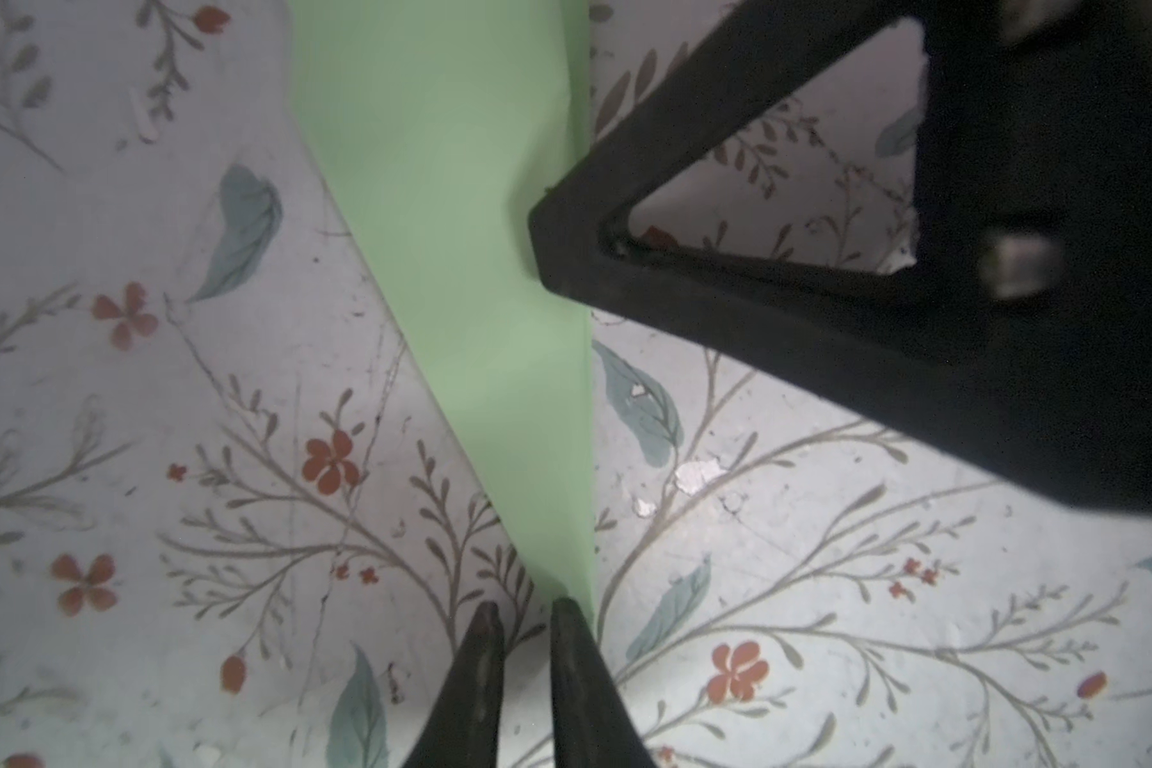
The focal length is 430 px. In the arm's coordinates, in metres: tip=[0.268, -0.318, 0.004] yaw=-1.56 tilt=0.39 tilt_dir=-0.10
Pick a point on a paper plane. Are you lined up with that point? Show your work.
Paper plane: at (473, 266)
Going straight down, the gripper lands at: (528, 617)
Gap right in the image ≈ -0.010 m
Gap up in the image ≈ 0.073 m
Image right, in the arm's axes = (cos(yaw), sin(yaw)) = (cos(-1.56), sin(-1.56)) = (0.011, -1.000)
Image up, in the arm's axes = (-sin(yaw), cos(yaw)) = (1.000, 0.011)
Move = gap right × image right + gap up × image up = -0.010 × (0.011, -1.000) + 0.073 × (1.000, 0.011) = (0.073, 0.011) m
New position = tip + move = (0.268, -0.318) + (0.073, 0.011) = (0.341, -0.307) m
Length of the move = √(0.073² + 0.011²) = 0.074 m
Lined up (within 0.02 m)? 0.074 ≥ 0.02, so no
